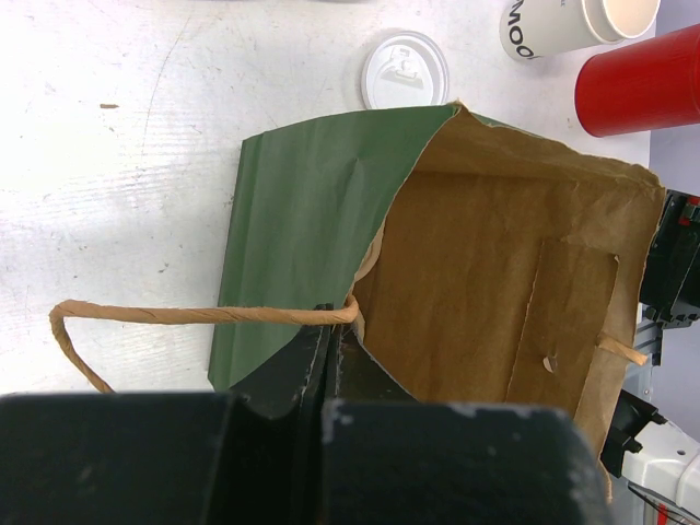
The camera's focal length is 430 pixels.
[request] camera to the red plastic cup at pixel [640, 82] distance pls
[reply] 18.9 inches
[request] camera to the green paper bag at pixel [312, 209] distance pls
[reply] 7.3 inches
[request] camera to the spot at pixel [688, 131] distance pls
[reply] 24.4 inches
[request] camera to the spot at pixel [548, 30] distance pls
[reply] 16.8 inches
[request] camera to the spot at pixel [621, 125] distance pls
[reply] 20.7 inches
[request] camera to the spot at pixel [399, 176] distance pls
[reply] 5.2 inches
